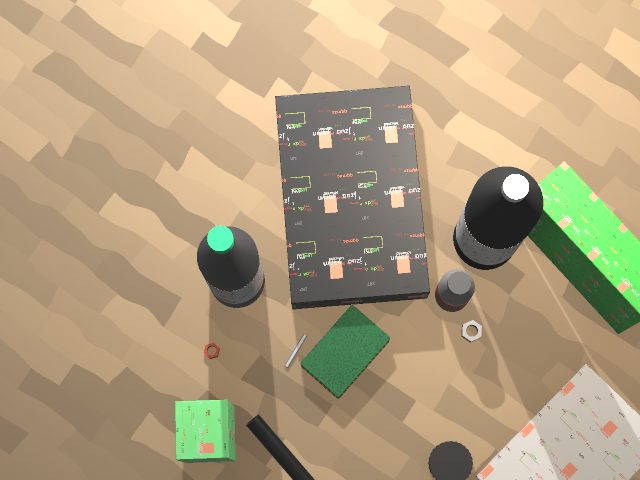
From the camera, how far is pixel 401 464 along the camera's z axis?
5.915ft

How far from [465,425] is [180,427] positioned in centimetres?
39.1

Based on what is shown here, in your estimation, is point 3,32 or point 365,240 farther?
point 3,32

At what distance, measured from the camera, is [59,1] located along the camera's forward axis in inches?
75.99

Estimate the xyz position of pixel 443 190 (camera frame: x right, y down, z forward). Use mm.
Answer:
(172, -69, 1875)

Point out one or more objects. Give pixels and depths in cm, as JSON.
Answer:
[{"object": "bottle", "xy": [231, 266], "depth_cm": 162.7}]

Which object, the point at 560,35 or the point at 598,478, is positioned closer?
the point at 598,478

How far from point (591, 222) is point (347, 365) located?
0.37 meters

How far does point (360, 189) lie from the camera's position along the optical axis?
5.959 ft

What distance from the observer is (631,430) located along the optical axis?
70.69 inches

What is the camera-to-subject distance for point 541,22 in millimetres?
1921

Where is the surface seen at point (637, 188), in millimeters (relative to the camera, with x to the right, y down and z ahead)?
(441, -71, 1874)

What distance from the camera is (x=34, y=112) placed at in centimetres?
189.9

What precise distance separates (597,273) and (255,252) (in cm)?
43.5

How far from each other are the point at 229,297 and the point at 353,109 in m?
0.31

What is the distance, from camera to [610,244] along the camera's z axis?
5.576 ft

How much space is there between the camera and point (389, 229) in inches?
71.09
